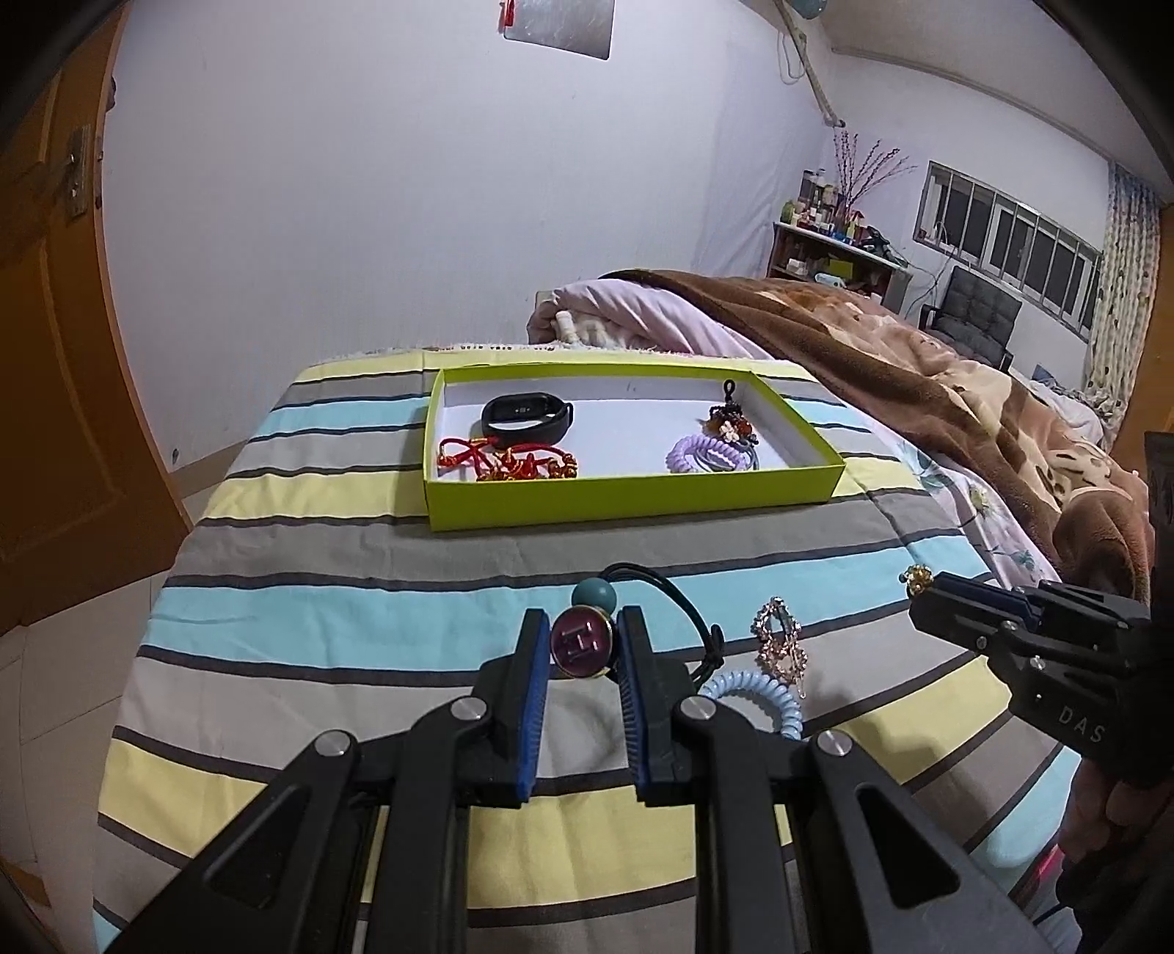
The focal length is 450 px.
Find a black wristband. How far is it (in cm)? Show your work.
Position in the image: (552, 412)
Endpoints: (480, 421), (572, 417)
Size in the image = sqrt((572 - 480)^2 + (421 - 417)^2) = 92 px
Physical size ≈ 6.7 cm
Distance from the camera = focal length * physical size / size in the image = 450 * 6.7 / 92 = 32.8 cm
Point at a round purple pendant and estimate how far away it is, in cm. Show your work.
Position in the image: (580, 634)
Endpoints: (581, 605), (581, 677)
Size in the image = 677 - 605 = 72 px
Physical size ≈ 1.9 cm
Distance from the camera = focal length * physical size / size in the image = 450 * 1.9 / 72 = 11.9 cm
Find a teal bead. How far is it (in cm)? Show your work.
Position in the image: (593, 591)
Endpoints: (574, 587), (617, 601)
Size in the image = sqrt((617 - 574)^2 + (601 - 587)^2) = 45 px
Physical size ≈ 1.3 cm
Distance from the camera = focal length * physical size / size in the image = 450 * 1.3 / 45 = 13.0 cm
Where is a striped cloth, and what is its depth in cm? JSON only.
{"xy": [312, 607], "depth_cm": 19.2}
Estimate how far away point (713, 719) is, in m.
0.070
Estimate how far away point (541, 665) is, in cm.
9.6
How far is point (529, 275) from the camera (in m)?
1.326
